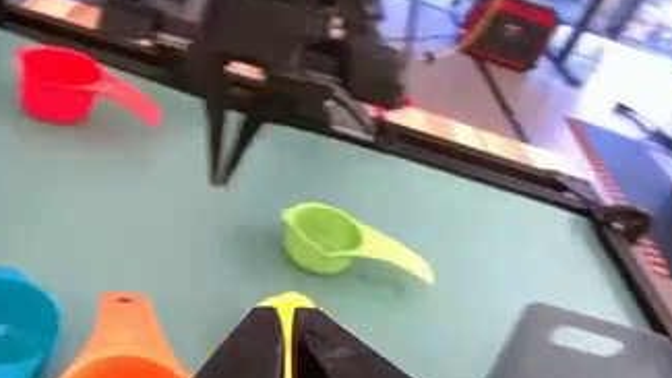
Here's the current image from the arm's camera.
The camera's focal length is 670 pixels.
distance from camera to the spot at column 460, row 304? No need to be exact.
approximately 61 cm
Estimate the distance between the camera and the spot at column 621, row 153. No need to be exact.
approximately 396 cm
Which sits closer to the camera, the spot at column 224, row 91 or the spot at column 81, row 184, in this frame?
the spot at column 224, row 91
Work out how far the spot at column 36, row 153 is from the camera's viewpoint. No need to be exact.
approximately 56 cm
